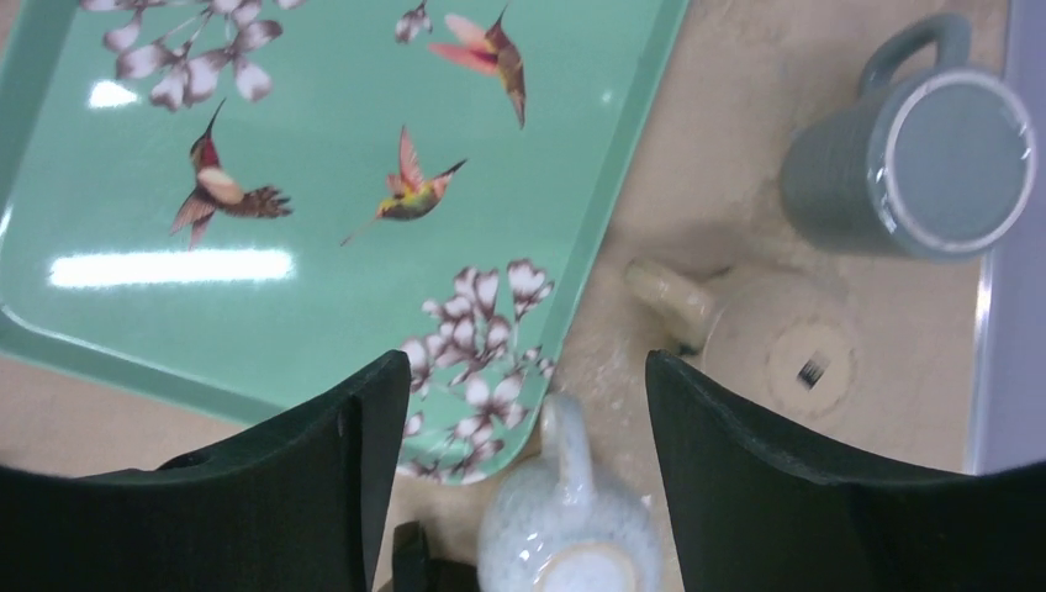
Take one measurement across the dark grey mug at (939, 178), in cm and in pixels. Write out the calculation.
Physical size: about 10.2 cm
Edges: (857, 101), (1001, 236)
Apparent size = sqrt((1001 - 857)^2 + (236 - 101)^2) = 197 px
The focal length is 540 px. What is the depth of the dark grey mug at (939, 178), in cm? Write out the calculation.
Depth = focal length * physical size / apparent size = 540 * 10.2 / 197 = 28.0 cm
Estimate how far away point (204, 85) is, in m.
0.280
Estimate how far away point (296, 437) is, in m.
0.085
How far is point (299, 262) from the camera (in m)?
0.295
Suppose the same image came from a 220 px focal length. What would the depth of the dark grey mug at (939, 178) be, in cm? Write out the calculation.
Depth = focal length * physical size / apparent size = 220 * 10.2 / 197 = 11.4 cm
